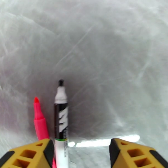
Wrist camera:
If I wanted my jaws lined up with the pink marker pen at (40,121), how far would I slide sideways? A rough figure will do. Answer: Left 5 cm
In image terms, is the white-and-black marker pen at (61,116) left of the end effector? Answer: Yes
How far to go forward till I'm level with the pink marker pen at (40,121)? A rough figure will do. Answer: 3 cm
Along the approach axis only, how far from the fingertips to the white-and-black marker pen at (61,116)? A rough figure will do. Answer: 4 cm
